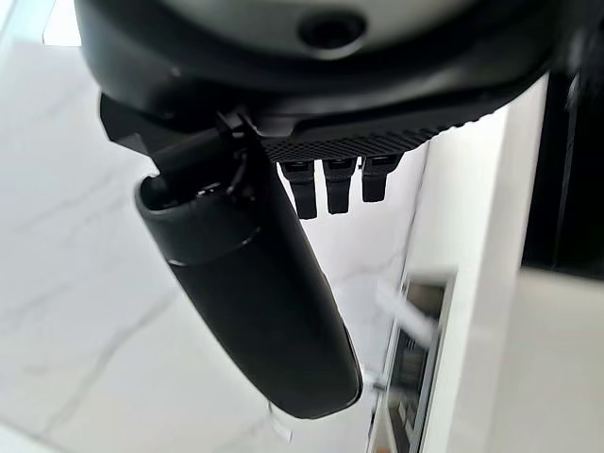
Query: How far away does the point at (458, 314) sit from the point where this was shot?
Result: 35.5 cm
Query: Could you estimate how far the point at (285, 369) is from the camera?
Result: 7.6 cm
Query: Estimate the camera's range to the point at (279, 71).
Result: 5.0 cm
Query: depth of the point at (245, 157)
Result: 6.1 cm
